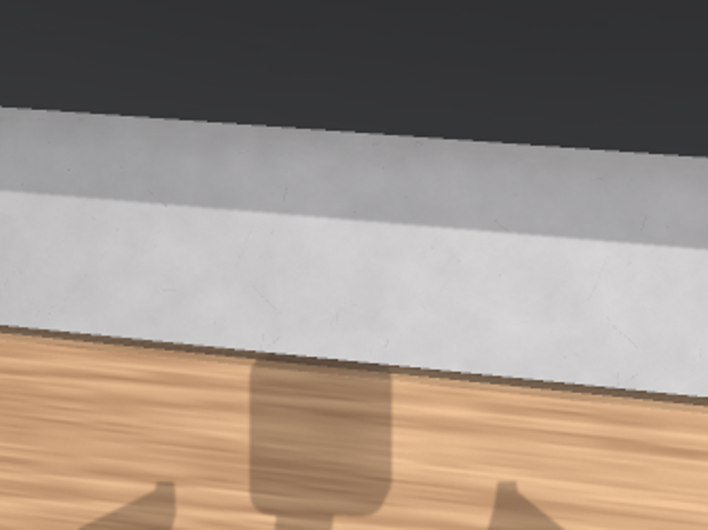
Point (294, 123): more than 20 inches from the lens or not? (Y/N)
Y
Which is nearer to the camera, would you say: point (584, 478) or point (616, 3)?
Point (584, 478) is nearer.
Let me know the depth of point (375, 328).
Roughly 36.5 inches from the viewpoint.
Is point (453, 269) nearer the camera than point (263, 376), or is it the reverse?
It's point (263, 376).
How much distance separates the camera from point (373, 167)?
Close to 36.6 inches.
